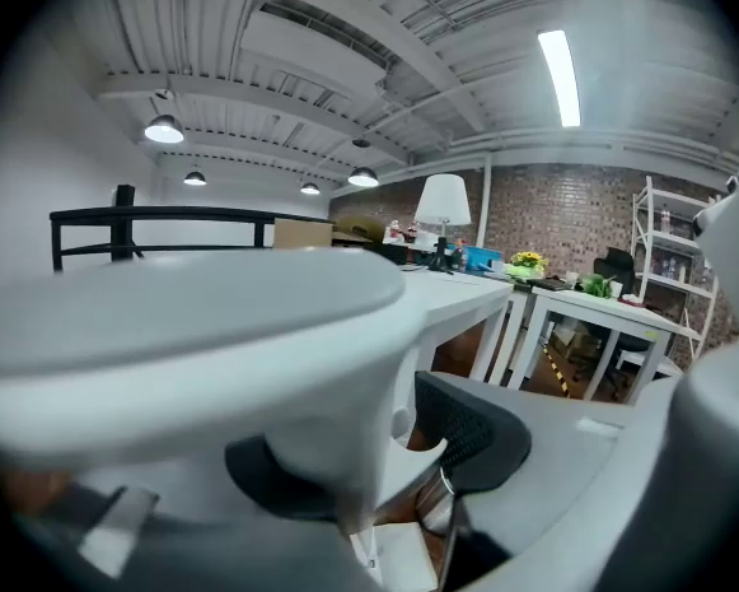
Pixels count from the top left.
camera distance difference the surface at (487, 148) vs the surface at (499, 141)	0.39 m.
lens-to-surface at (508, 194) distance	2.29 m.
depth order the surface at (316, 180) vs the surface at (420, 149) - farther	The surface at (316, 180).
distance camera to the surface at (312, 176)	4.64 m.
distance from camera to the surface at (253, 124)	2.54 m.
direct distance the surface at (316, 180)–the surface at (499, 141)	4.49 m.
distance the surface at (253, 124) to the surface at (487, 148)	4.27 m.
